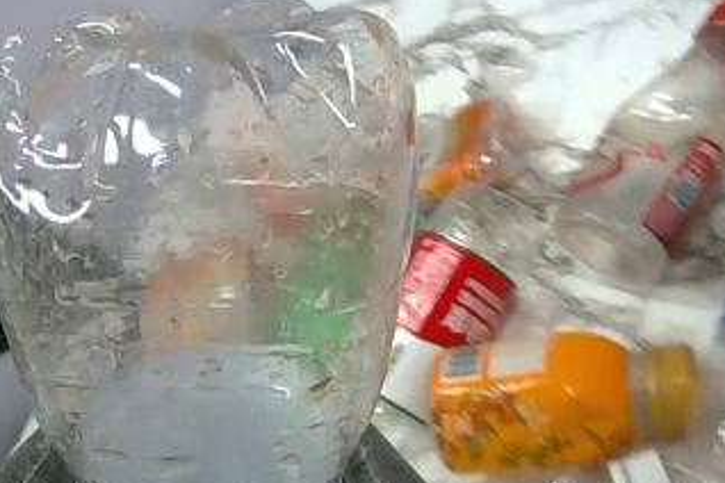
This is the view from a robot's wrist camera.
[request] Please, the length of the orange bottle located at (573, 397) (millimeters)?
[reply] about 115 mm
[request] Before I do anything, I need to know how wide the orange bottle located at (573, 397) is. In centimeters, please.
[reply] about 6.1 cm
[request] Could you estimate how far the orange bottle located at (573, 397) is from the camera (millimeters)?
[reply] about 394 mm
